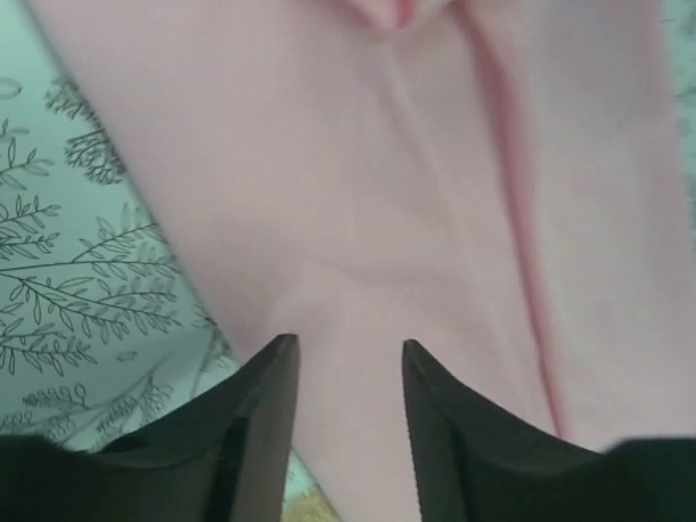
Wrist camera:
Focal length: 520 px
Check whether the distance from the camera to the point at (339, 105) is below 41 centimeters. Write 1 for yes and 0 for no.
1
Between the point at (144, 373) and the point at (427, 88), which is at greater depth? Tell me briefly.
I'd go with the point at (427, 88).
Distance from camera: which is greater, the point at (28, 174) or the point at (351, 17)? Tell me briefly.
It's the point at (351, 17).
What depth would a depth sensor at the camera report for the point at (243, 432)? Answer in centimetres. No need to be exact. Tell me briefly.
I'd say 8 centimeters.
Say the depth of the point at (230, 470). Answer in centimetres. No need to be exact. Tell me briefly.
I'd say 7 centimeters.
